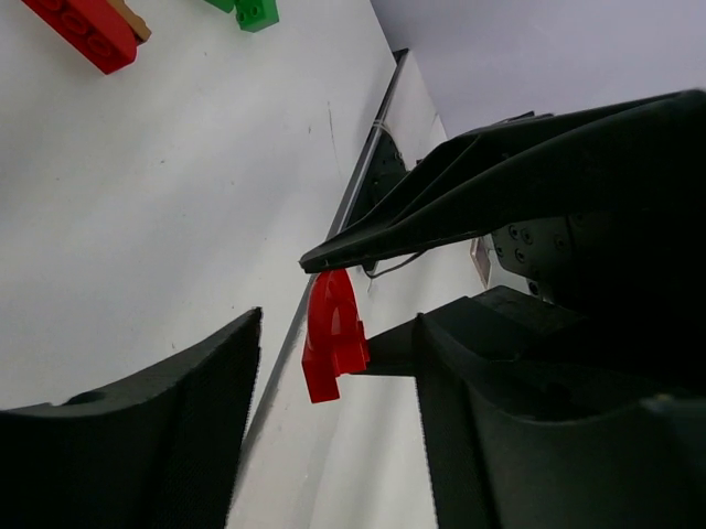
Q: The green lego @ <256, 15> — left of the gripper or not? Return JSON.
A: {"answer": true}
Q: What's the depth of the small rounded red lego @ <337, 344> in this frame? (in mm) Return JSON.
A: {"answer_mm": 146}
Q: How far to go forward till I'm level with the green lego @ <256, 15>? (in mm) Return JSON.
A: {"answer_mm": 324}
